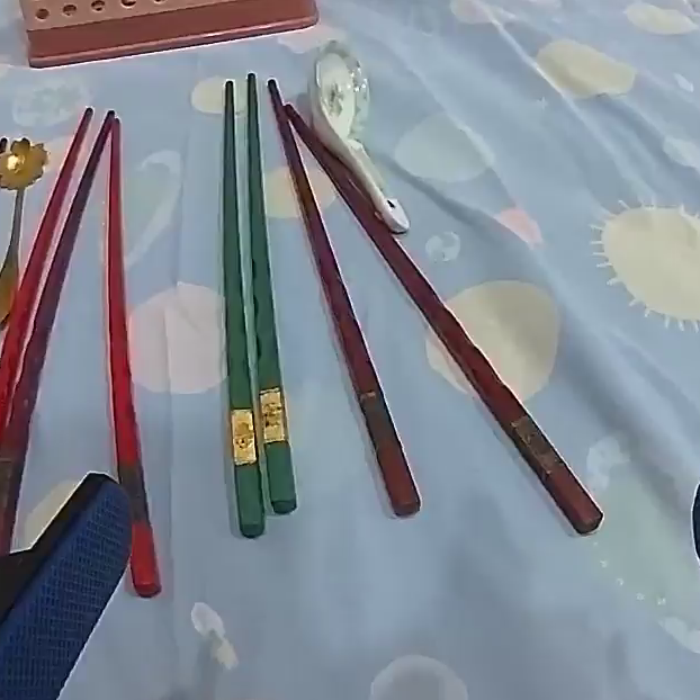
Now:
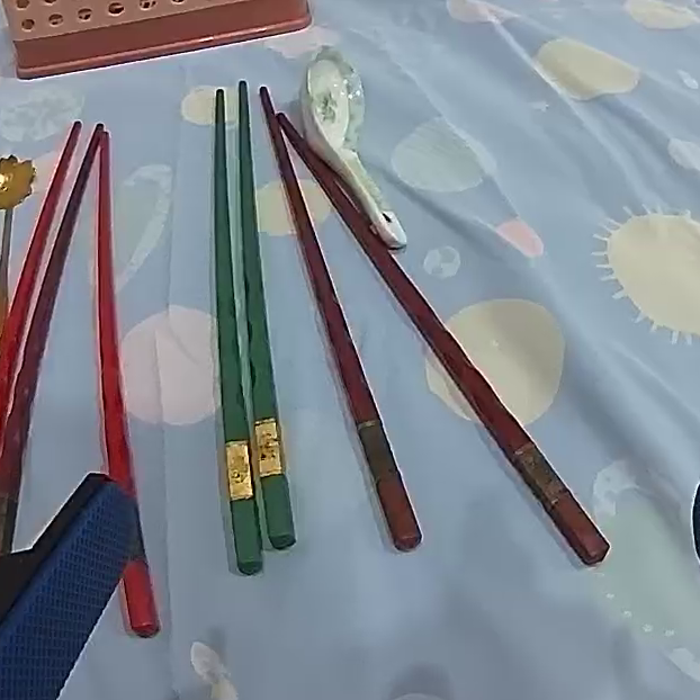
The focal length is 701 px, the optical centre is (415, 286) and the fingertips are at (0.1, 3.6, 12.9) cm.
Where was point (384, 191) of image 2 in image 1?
[388, 179]
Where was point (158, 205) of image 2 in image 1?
[168, 188]
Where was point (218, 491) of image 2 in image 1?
[223, 456]
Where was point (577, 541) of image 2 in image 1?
[572, 510]
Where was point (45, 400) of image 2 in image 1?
[54, 369]
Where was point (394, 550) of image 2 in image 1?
[393, 516]
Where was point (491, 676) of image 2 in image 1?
[488, 641]
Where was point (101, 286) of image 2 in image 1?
[111, 263]
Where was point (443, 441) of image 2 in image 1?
[442, 412]
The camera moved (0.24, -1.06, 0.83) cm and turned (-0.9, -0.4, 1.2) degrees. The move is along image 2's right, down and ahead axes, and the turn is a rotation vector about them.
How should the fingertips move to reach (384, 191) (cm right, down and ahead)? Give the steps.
Match in image 1: (388, 179)
Lens distortion: small
With the camera's turn undone = (388, 179) rotated by (0.9, 0.4, -1.2) degrees = (390, 168)
Parallax in y = 168 - 191 = -23 px
Pixels from centre = 168 - 286 = -118 px
Depth = (focal length × move down - pixels from centre × move ahead) / parallax = (701 × (-1.06) - (-118) × 0.83) / (-23) = (-743.06 - (-97.94)) / (-23) = -645.12 / (-23) = 28.0 cm
Right of the camera = (x - centre x) × depth / focal length = (384 - 415) × 28.0 / 701 = -1.2 cm
Down from the camera = (y - centre y) × depth / focal length = (191 - 286) × 28.0 / 701 = -3.8 cm
Offset = (right, down, depth) - fingertips = (-1.2, -3.8, 28.0) - (0.1, 3.6, 12.9) = (-1.3, -7.4, 15.1) cm
Would the fingertips close on that exact spot? no
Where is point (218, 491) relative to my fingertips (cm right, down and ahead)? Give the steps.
Match in image 1: (223, 456)
Lens distortion: too large to triangulate
Depth by eye ≈ 19.1 cm
Right of the camera ≈ -5.7 cm
Down from the camera ≈ 5.9 cm
Offset = (right, down, depth) - fingertips = (-5.7, 5.9, 19.1) - (0.1, 3.6, 12.9) = (-5.8, 2.3, 6.2) cm
Would the fingertips close on that exact spot? no
